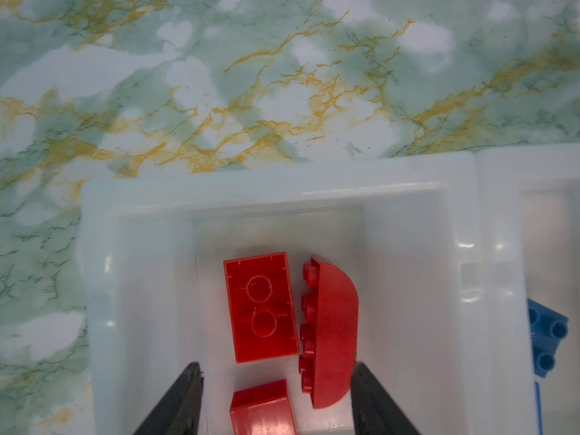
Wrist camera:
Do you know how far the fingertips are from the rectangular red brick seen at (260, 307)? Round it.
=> The gap is 0.04 m.
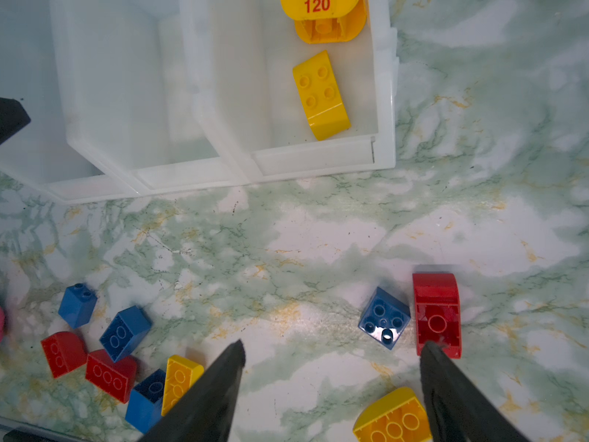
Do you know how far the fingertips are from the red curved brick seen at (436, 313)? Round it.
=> The gap is 0.13 m.
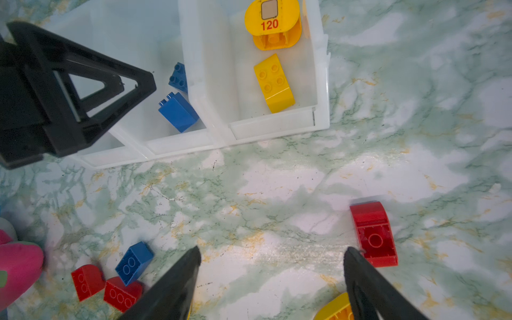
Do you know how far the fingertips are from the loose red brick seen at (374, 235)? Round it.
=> The gap is 0.14 m.
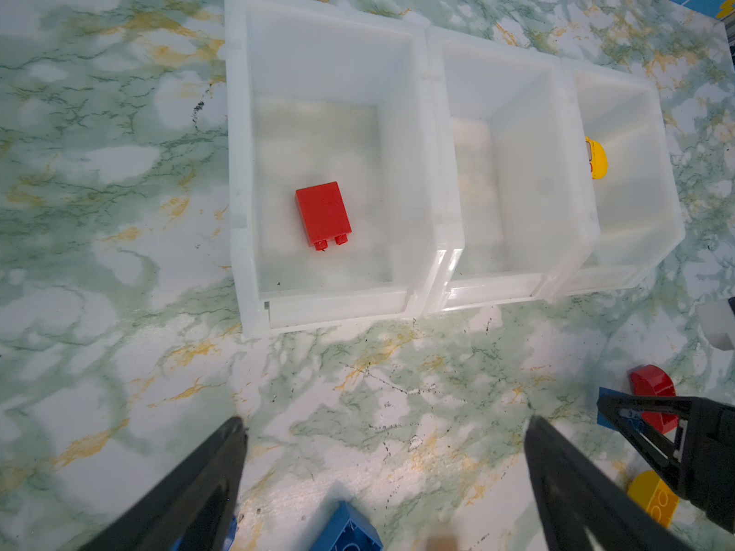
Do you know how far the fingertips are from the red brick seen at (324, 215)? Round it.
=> The gap is 0.16 m.
